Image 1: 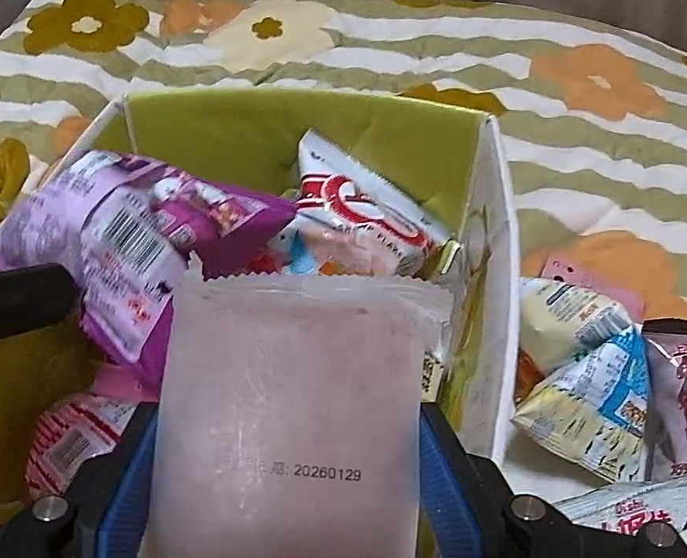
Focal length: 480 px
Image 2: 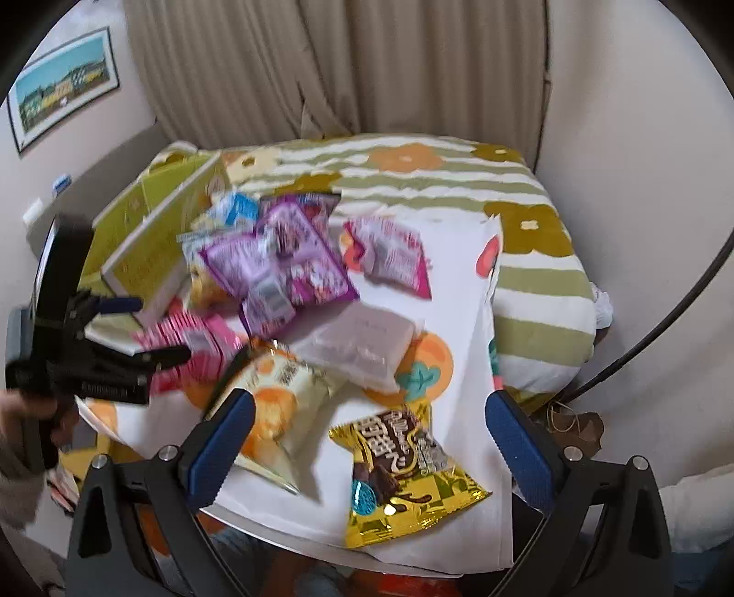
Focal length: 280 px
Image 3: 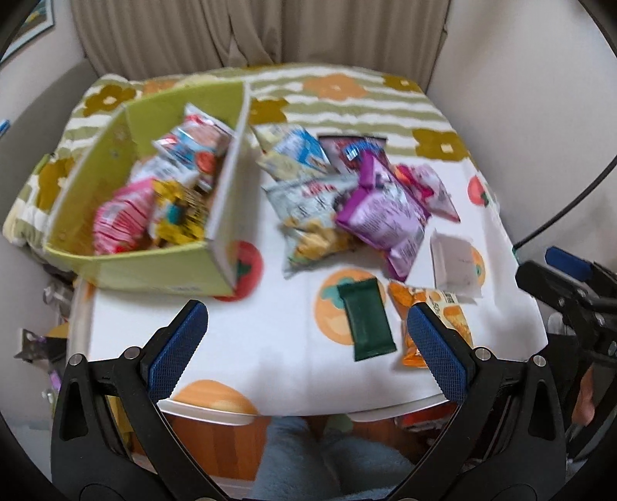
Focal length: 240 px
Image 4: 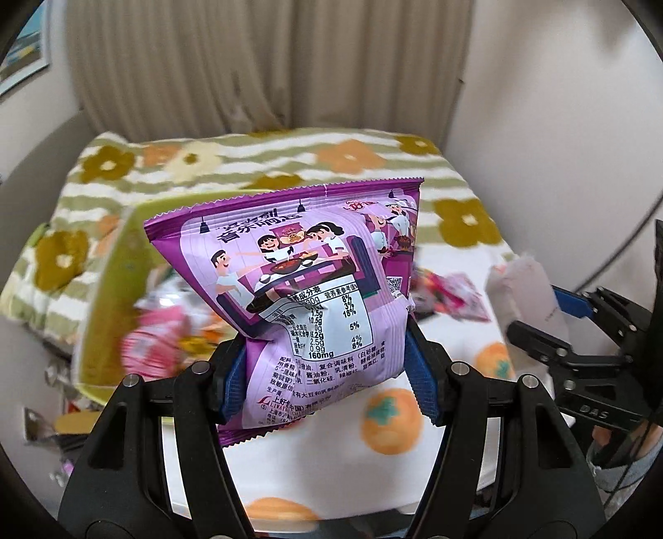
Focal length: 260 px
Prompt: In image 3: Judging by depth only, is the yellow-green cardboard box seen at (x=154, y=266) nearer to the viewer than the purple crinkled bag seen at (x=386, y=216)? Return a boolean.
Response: true

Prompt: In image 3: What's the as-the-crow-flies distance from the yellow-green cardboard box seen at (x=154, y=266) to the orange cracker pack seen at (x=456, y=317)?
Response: 30.8 cm

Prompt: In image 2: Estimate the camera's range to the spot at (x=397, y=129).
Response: 112.8 cm

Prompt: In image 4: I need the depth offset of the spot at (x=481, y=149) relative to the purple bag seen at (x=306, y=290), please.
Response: 89.4 cm

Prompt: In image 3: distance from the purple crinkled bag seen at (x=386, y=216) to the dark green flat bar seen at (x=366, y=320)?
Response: 11.8 cm

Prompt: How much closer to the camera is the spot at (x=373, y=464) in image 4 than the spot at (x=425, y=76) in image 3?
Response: 80.1 cm

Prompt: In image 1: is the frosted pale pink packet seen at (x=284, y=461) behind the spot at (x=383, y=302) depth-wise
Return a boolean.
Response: false

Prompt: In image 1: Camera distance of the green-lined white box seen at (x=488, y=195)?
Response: 24.2 cm

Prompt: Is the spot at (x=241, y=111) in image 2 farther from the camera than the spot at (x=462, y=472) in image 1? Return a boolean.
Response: true

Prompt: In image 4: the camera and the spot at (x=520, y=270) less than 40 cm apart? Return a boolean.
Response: true

